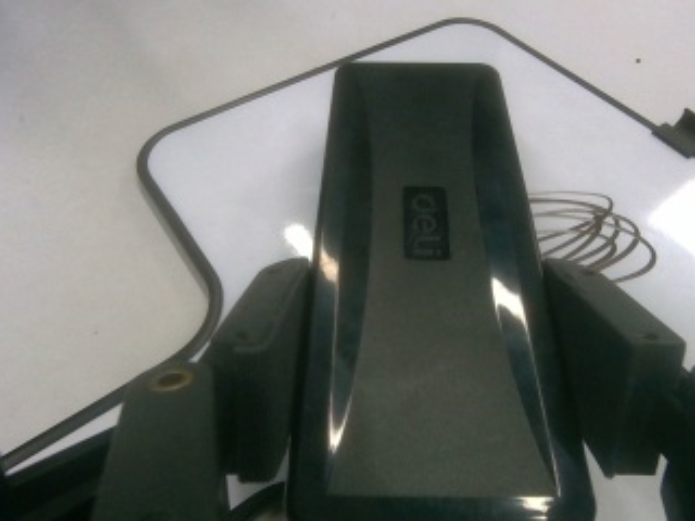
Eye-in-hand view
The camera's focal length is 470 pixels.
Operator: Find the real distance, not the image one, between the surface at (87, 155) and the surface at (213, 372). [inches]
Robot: About 5.3 in.
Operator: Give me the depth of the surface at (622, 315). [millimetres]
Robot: About 69 mm from the camera.
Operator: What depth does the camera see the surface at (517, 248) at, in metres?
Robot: Roughly 0.087 m.
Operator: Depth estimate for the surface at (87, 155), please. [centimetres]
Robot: 16.8 cm.
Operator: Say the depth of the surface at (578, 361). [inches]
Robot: Roughly 2.9 in.
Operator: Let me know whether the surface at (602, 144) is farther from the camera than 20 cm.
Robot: no
